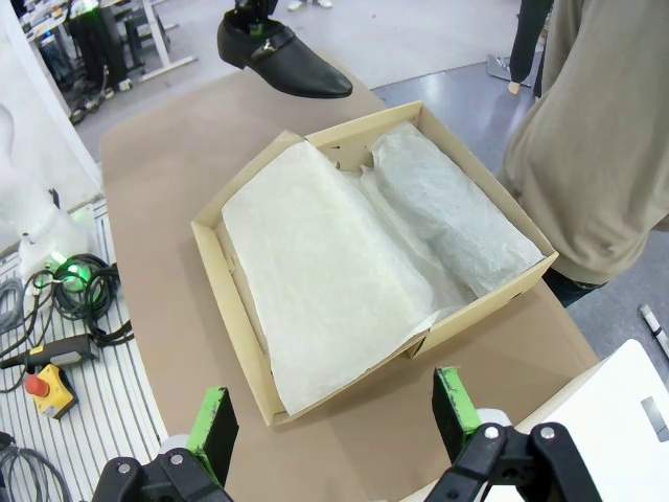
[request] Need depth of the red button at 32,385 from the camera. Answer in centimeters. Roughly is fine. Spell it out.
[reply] forty-nine centimetres
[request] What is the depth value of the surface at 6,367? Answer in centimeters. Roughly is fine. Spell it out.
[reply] fifty-eight centimetres
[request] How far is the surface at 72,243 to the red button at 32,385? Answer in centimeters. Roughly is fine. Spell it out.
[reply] thirty centimetres
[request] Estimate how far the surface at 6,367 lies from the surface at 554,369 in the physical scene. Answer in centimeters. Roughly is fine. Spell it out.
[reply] one hundred centimetres
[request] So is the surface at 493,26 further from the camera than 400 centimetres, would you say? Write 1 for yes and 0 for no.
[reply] 0
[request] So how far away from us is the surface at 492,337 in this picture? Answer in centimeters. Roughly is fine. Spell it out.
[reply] forty-five centimetres
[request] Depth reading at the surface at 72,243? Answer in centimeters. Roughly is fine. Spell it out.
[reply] sixty-five centimetres
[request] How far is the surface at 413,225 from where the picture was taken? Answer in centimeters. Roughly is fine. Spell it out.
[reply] fifty-two centimetres
